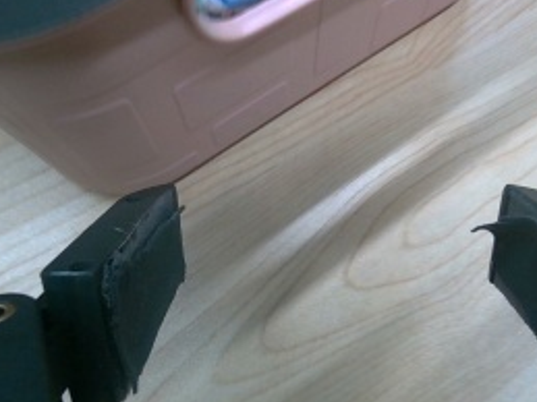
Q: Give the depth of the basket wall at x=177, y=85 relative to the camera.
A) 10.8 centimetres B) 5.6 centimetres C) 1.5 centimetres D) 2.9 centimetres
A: A
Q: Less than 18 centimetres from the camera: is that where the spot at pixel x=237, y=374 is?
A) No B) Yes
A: B
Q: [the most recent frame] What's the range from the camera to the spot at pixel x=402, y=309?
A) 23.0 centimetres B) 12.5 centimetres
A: B
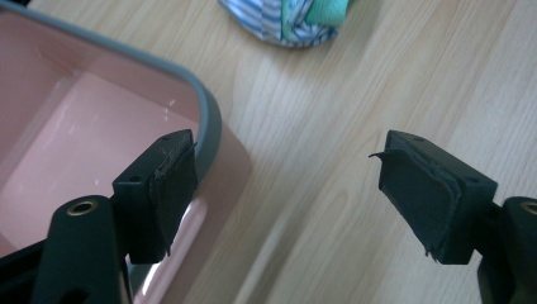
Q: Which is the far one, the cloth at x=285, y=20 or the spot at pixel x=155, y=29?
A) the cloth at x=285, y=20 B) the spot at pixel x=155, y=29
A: B
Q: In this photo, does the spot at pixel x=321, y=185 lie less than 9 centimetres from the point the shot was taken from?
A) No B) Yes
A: A
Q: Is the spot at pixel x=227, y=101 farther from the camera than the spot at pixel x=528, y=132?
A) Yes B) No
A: A
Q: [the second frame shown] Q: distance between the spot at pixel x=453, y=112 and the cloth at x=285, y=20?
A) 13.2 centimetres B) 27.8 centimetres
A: A
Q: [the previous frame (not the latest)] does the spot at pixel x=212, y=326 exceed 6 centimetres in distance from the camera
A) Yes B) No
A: A
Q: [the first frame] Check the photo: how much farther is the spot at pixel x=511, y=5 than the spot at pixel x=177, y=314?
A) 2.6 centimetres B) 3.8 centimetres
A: B
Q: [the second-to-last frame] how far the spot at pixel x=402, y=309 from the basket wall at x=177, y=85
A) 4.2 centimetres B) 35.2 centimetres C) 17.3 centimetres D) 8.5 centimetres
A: D
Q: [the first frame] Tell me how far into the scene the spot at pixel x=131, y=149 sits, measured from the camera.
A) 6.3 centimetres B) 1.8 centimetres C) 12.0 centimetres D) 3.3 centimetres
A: C
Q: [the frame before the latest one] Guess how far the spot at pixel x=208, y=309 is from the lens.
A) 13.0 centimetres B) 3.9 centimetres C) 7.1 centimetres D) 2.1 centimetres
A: A
